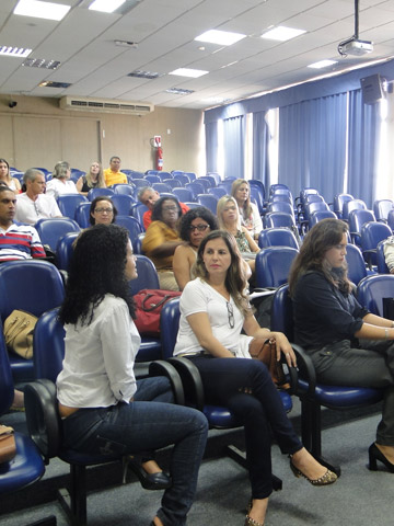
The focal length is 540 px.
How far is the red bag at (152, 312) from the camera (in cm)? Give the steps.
Endpoints: (132, 296), (179, 296)
Physical size ≈ 24.6 cm
Size in pixels = 179 - 132 = 47 px
Depth = focal length · physical size / size in pixels = 540 · 24.6 / 47 = 282.6 cm
